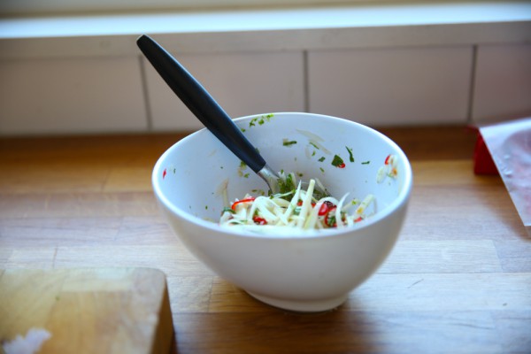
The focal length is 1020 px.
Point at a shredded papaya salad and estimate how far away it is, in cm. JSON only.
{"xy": [297, 208], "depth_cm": 63.6}
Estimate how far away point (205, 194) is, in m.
0.68
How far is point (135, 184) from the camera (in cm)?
77.1
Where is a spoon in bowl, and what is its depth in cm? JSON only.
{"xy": [207, 109], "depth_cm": 65.3}
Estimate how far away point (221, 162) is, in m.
0.68
